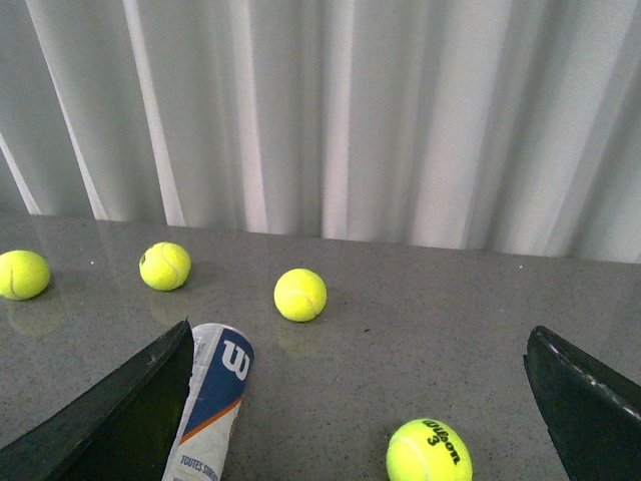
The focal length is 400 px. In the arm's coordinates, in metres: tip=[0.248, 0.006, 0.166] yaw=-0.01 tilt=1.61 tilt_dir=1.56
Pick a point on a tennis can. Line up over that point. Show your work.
Tennis can: pixel (214, 400)
Where the gripper would land: below the picture
Gap right in the picture ≈ -0.102 m
Gap up in the picture ≈ 0.159 m
Picture right, in the arm's axes = (cos(yaw), sin(yaw)) = (cos(-0.01), sin(-0.01)) = (1.000, -0.010)
Picture up, in the arm's axes = (-sin(yaw), cos(yaw)) = (0.010, 1.000)
Move = gap right · picture right + gap up · picture up = -0.102 · (1.000, -0.010) + 0.159 · (0.010, 1.000) = (-0.100, 0.160) m
New position = tip + move = (0.248, 0.006) + (-0.100, 0.160) = (0.148, 0.166) m
Distance to move = √((-0.100)² + 0.160²) = 0.189 m
Already lined up (within 0.02 m)? 0.189 ≥ 0.02, so no
